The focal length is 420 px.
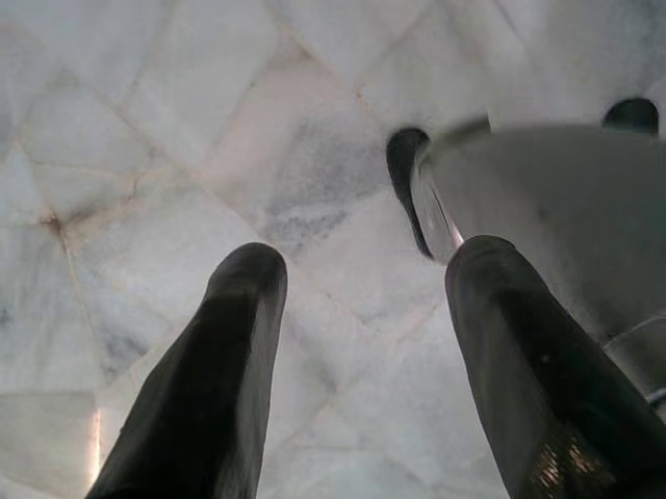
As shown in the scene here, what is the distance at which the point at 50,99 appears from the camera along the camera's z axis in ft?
1.92

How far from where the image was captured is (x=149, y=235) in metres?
0.64

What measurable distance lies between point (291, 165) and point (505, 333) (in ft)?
1.77

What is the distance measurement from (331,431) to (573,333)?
2.321 ft

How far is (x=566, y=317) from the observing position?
0.07 metres

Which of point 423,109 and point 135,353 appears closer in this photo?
point 423,109

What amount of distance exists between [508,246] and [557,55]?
560 millimetres

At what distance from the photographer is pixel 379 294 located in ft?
2.07

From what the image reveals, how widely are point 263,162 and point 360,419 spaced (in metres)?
0.44

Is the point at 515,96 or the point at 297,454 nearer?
the point at 515,96

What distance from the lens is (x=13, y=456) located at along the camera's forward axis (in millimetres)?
800

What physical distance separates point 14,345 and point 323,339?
1.789ft

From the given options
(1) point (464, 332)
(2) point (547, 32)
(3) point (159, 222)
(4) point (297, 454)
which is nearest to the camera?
(1) point (464, 332)

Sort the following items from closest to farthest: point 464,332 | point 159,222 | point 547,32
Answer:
point 464,332 → point 547,32 → point 159,222

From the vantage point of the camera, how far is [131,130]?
0.59 meters

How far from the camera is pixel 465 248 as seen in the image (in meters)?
0.10

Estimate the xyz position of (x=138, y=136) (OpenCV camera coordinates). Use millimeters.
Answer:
(-284, -163, 594)

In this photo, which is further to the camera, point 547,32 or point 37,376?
point 37,376

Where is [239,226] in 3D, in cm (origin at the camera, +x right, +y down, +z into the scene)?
(-14.3, -3.6, 61.9)

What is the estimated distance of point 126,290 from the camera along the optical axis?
2.165 ft

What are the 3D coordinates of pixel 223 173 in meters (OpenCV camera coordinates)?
(-0.163, -0.111, 0.600)

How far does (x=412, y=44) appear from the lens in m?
0.54

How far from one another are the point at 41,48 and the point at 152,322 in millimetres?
425
